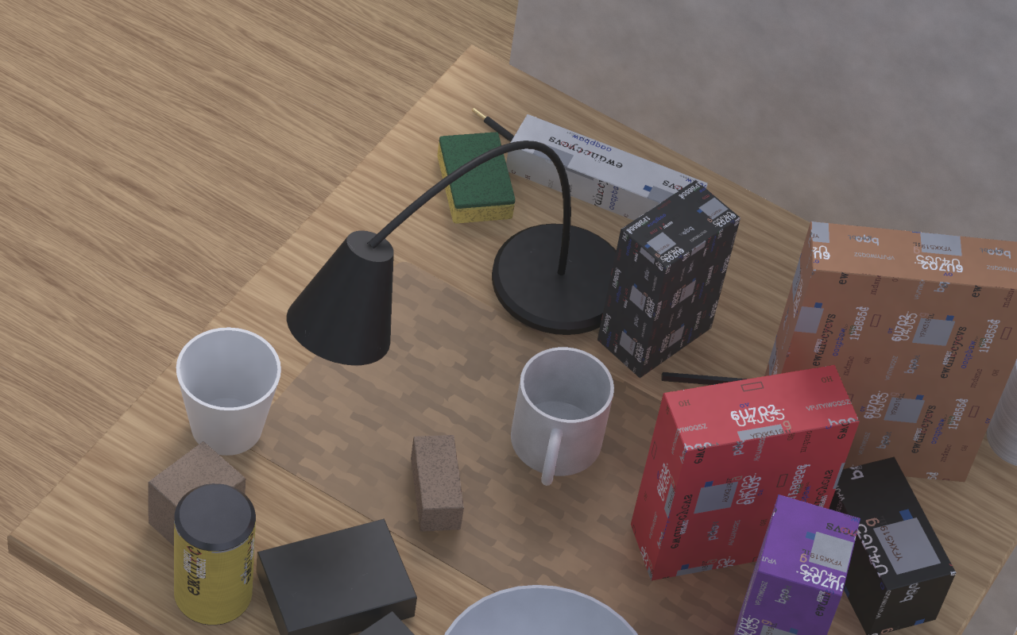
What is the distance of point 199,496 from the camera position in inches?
83.43

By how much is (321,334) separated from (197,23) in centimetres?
189.2

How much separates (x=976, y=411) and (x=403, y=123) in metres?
0.651

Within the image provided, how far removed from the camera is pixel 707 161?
2741 millimetres

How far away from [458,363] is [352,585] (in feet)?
0.929

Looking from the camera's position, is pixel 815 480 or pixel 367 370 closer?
pixel 815 480

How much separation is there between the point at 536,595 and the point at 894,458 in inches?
13.46

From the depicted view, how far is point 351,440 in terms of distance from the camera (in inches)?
91.27

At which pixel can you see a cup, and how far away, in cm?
(228, 387), 232.0 cm

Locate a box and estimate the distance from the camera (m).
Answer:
[891,550], 2.211 m

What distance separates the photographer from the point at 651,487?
2215 millimetres

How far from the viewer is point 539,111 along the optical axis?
2594 mm

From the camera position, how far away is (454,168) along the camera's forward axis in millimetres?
2496

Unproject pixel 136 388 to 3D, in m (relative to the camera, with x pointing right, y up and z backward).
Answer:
(-0.501, -0.096, -3.489)

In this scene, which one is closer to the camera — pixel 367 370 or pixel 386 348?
pixel 386 348

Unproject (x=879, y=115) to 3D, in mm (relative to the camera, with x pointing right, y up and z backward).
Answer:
(366, 199, -2559)

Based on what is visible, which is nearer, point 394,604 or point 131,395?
point 394,604

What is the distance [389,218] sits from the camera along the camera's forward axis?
8.157 feet

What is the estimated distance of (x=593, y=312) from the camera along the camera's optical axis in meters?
2.416
